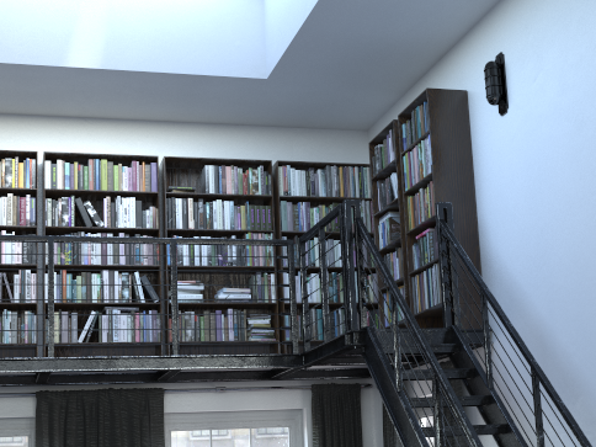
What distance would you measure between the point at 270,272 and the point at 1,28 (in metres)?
2.71

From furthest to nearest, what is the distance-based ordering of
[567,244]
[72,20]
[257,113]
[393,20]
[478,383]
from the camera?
[257,113], [72,20], [393,20], [478,383], [567,244]

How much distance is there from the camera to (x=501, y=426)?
6.00 metres

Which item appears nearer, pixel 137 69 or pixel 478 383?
pixel 478 383

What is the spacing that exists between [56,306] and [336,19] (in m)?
2.97

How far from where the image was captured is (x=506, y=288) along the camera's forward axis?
669 cm

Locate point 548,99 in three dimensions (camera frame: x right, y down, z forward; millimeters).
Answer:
(1434, -710, 6247)

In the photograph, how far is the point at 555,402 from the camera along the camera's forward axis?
17.9 ft

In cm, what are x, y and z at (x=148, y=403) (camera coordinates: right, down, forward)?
(-112, 135, 817)

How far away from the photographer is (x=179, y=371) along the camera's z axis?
767 centimetres

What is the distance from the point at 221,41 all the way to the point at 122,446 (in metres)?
3.06

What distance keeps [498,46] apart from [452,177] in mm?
889

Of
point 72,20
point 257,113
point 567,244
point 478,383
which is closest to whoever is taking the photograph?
point 567,244

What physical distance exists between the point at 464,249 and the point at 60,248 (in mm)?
3024

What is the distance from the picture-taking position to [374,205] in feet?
27.1

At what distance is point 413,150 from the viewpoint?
7.52m

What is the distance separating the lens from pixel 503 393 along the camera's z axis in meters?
6.70

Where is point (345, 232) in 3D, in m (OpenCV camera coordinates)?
(0.30, 0.06, 6.82)

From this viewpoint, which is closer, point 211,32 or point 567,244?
point 567,244

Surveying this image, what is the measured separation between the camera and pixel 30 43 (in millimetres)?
7611

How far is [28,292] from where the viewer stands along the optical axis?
7967 millimetres

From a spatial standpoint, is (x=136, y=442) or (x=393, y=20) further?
(x=136, y=442)

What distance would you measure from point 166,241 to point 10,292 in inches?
49.7
